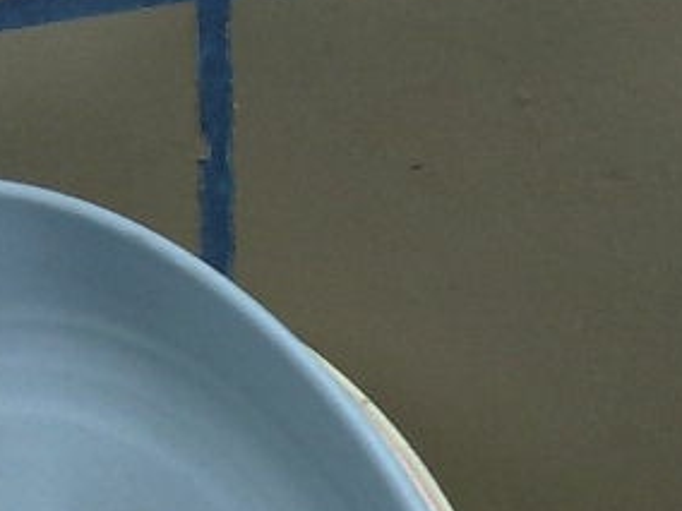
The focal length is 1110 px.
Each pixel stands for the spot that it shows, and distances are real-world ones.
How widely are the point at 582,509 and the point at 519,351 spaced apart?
0.039 metres

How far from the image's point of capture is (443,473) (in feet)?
0.847

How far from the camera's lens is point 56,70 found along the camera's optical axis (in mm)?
316

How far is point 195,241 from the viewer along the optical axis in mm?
293

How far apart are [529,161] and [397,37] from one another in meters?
0.048

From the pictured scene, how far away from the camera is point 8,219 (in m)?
0.191

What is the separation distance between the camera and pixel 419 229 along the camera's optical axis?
0.891 ft

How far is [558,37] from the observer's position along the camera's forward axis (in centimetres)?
26.7

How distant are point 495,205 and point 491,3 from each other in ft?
0.165

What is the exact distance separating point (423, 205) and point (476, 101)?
0.028 metres

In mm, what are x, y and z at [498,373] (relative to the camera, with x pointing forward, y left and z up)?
(258, -37, -28)

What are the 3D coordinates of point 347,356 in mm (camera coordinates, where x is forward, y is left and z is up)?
(273, -2, -25)

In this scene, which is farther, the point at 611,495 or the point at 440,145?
the point at 440,145

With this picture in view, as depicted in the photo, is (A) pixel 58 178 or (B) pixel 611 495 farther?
(A) pixel 58 178

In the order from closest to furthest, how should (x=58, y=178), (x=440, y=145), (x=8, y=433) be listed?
(x=8, y=433) < (x=440, y=145) < (x=58, y=178)

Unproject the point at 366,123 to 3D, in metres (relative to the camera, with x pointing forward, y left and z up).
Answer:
(0.281, -0.007, 0.033)

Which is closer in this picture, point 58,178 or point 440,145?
point 440,145

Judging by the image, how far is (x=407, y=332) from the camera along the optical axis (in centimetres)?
26.8

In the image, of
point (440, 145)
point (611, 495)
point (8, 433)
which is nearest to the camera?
point (8, 433)

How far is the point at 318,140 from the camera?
285mm

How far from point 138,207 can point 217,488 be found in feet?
0.394

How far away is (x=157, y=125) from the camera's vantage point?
302 mm

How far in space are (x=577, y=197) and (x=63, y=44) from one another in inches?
5.88
